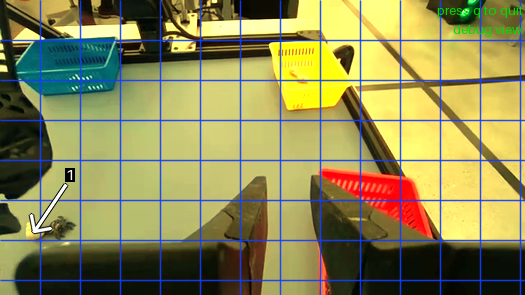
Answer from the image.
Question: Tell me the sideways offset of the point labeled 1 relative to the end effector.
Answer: left 10.8 inches

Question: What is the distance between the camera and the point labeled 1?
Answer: 12.0 inches

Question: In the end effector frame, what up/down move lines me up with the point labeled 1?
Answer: down 5.6 inches

